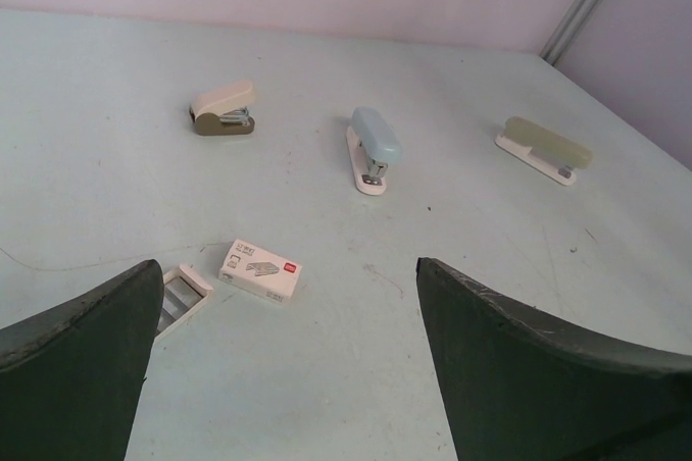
Is the stubby beige-and-brown stapler @ (217,108) sitting left or right of the fingertips?
Answer:
Left, judging by the image.
Can you tell how far the small white box @ (263,272) is from the camera? Measure in millimetres.
Answer:
Somewhere near 315 mm.
left or right of the jaws: the small white box @ (263,272)
Answer:
From what I can see, left.
would 200 mm of forward travel leave the gripper short of the stubby beige-and-brown stapler @ (217,108)
True or false?
Answer:
True
